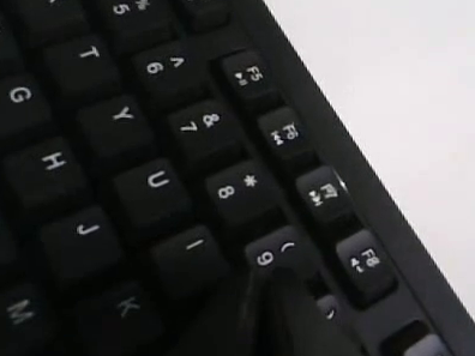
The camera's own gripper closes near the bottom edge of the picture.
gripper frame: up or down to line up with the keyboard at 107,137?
Up

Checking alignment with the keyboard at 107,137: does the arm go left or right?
Left

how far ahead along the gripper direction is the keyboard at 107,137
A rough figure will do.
0.04 metres

